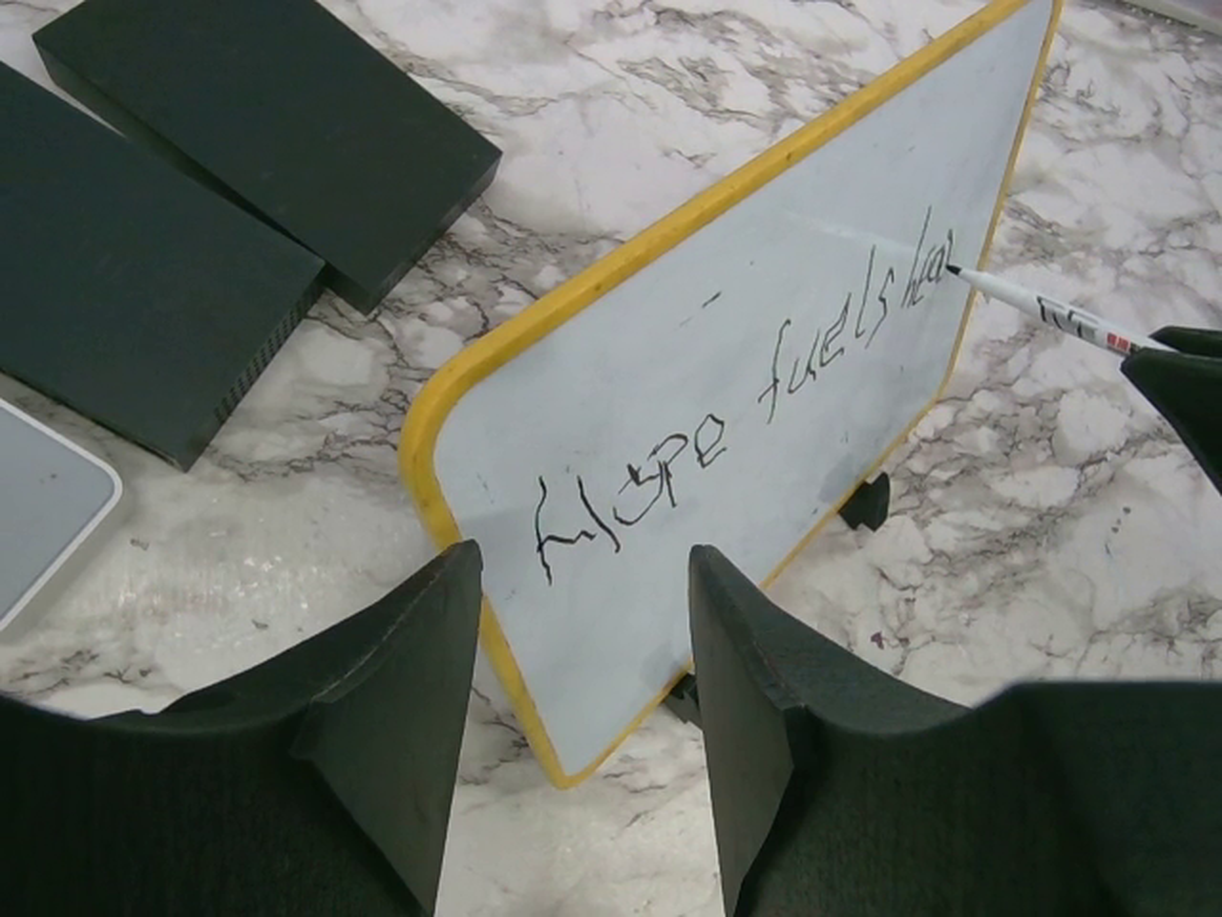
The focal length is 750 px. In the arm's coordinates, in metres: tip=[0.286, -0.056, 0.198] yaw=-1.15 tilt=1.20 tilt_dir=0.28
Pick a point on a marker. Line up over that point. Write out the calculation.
Marker: at (1072, 319)
Going straight down, the gripper lands at: (522, 595)
Error right in the picture ≈ 0.214 m
Error up in the picture ≈ 0.117 m
Picture right, in the arm's axes = (cos(yaw), sin(yaw)) = (cos(-1.15), sin(-1.15)) = (0.408, -0.913)
Picture up, in the arm's axes = (-sin(yaw), cos(yaw)) = (0.913, 0.408)
Move = error right × picture right + error up × picture up = 0.214 × (0.408, -0.913) + 0.117 × (0.913, 0.408) = (0.194, -0.148) m
Goal = tip + move = (0.286, -0.056) + (0.194, -0.148) = (0.480, -0.204) m
Length of the move = √(0.194² + (-0.148)²) = 0.244 m
Lined up to begin with (within 0.02 m)? 0.244 ≥ 0.02, so no
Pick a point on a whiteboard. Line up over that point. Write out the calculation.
Whiteboard: at (707, 390)
Going straight down, the gripper lands at: (522, 595)
Error right in the picture ≈ 0.048 m
Error up in the picture ≈ 0.059 m
Picture right, in the arm's axes = (cos(yaw), sin(yaw)) = (cos(-1.15), sin(-1.15)) = (0.408, -0.913)
Picture up, in the arm's axes = (-sin(yaw), cos(yaw)) = (0.913, 0.408)
Move = error right × picture right + error up × picture up = 0.048 × (0.408, -0.913) + 0.059 × (0.913, 0.408) = (0.073, -0.020) m
Goal = tip + move = (0.286, -0.056) + (0.073, -0.020) = (0.359, -0.076) m
Length of the move = √(0.073² + (-0.020)²) = 0.076 m
Lined up to begin with (within 0.02 m)? 0.076 ≥ 0.02, so no
